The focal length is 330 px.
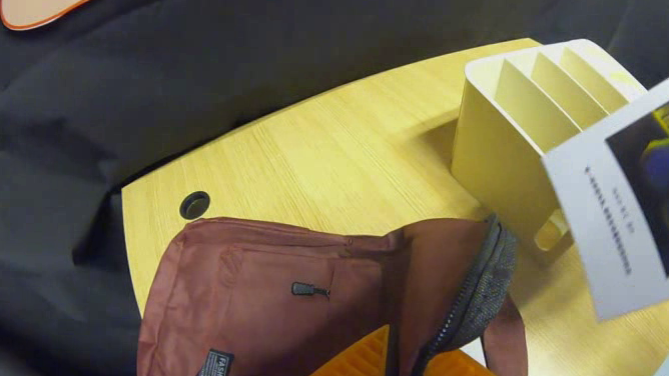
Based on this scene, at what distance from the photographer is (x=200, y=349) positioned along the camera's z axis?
266 mm

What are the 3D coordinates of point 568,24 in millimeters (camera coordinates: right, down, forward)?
(702, -623, 691)

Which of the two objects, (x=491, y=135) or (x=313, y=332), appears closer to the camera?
(x=313, y=332)

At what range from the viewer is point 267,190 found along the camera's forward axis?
496mm

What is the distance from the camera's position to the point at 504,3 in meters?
0.54

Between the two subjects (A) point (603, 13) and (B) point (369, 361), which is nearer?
(B) point (369, 361)

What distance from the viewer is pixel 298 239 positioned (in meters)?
0.34

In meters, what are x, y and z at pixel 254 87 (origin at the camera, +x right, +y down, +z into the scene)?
(-0.141, -0.193, 0.513)

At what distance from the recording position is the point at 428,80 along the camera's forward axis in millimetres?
634

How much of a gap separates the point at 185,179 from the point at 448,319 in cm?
52.8

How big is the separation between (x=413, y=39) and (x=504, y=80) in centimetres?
27.4

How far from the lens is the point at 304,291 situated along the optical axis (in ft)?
1.02

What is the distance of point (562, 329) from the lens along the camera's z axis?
292mm

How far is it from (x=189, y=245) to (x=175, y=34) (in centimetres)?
31.1

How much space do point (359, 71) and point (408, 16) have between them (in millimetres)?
159

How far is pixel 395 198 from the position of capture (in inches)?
18.00

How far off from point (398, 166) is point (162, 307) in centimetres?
39.9

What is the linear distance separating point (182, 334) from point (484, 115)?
0.43m

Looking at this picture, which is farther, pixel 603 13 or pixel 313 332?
pixel 603 13

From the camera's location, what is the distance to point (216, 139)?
578 mm

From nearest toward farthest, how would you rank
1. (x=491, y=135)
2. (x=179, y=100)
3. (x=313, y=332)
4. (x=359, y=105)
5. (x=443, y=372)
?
1. (x=443, y=372)
2. (x=313, y=332)
3. (x=491, y=135)
4. (x=179, y=100)
5. (x=359, y=105)

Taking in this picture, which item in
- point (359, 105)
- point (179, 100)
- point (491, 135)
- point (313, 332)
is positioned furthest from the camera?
point (359, 105)

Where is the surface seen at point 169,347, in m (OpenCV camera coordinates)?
(-0.180, 0.179, 0.262)
